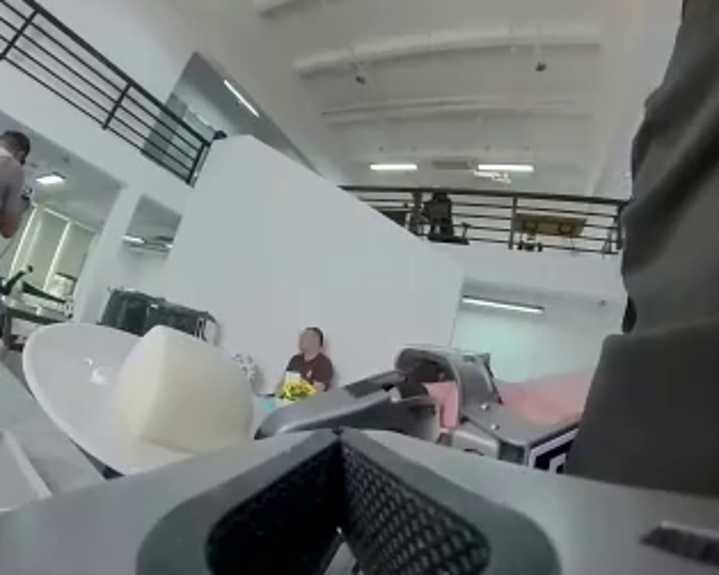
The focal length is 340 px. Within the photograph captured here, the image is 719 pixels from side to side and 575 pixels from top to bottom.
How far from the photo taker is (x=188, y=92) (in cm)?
455.6

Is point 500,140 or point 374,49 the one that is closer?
point 374,49

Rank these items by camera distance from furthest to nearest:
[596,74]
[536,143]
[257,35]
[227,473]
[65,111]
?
1. [536,143]
2. [257,35]
3. [596,74]
4. [65,111]
5. [227,473]

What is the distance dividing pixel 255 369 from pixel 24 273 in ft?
17.53

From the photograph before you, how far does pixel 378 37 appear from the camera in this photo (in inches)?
186.57

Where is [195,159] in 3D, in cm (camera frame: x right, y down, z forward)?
(-236.4, -184.4, 446.3)

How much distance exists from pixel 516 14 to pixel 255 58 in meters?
4.19

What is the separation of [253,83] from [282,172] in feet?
8.90

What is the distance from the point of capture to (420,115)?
19.630ft

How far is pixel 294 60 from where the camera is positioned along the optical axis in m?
5.55

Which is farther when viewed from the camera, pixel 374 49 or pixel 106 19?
pixel 374 49

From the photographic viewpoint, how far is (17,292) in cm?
466.9

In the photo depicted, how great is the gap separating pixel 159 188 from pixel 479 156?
5.80m

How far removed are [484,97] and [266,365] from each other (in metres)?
5.39

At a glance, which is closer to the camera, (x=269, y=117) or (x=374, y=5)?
(x=374, y=5)

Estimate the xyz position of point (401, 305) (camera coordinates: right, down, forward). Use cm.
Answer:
(36.6, 16.0, 298.0)

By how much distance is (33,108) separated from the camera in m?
2.54

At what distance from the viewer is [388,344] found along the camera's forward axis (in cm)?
294.6

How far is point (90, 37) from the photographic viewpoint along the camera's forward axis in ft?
9.36

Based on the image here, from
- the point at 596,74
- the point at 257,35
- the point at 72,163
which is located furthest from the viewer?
the point at 257,35

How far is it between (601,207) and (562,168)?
2442 millimetres

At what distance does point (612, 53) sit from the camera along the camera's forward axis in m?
3.62

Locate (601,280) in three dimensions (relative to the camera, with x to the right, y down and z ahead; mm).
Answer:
(3098, -41, 4002)
